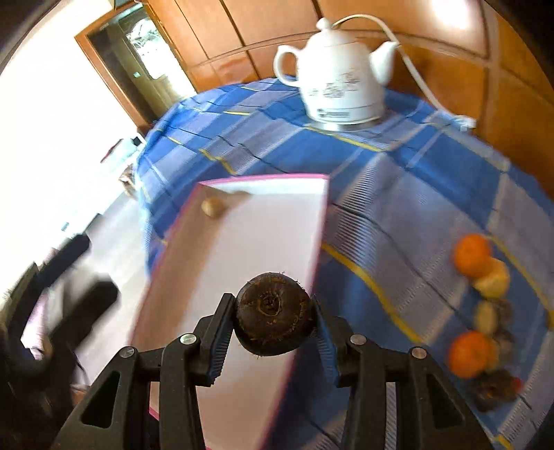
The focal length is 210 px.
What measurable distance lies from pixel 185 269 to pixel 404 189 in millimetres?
286

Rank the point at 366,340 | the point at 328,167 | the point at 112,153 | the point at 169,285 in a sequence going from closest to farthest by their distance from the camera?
the point at 366,340 < the point at 169,285 < the point at 328,167 < the point at 112,153

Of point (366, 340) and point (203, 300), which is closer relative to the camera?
point (366, 340)

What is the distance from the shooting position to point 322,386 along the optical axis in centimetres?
13.1

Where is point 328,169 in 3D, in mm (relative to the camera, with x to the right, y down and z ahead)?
(75, -97, 267)

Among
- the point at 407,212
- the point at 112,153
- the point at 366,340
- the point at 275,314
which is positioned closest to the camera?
the point at 366,340

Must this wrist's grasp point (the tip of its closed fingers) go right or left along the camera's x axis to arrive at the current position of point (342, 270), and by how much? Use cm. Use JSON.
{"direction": "right", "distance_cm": 6.2}

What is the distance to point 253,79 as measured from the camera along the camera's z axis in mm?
679

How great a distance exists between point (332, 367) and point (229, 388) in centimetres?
14.4

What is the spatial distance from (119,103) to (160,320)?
8.806ft

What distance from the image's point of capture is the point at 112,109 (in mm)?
1567

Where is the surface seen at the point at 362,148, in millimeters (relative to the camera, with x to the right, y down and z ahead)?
(129, -133, 263)

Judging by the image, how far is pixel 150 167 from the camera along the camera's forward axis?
20.36 inches

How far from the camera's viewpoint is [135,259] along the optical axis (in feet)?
3.984

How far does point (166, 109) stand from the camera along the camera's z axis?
3.141 meters

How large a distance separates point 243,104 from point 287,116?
0.241m

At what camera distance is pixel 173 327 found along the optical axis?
0.215m

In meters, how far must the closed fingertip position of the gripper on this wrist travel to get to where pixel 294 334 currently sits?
0.034

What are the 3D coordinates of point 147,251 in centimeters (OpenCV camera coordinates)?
(-20.3, 1.6, 30.4)

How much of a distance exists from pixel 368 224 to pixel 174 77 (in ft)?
14.688

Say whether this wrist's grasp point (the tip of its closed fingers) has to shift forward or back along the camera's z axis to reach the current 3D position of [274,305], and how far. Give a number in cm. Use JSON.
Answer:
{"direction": "back", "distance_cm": 2.6}

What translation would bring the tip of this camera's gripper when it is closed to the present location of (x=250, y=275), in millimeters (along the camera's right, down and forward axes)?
(-23, -1, 90)

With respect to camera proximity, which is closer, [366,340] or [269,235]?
[366,340]

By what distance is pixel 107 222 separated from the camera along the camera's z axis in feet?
5.596

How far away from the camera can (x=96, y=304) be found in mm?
70

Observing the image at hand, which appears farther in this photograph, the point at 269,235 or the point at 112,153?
the point at 112,153

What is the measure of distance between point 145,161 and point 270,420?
0.733 m
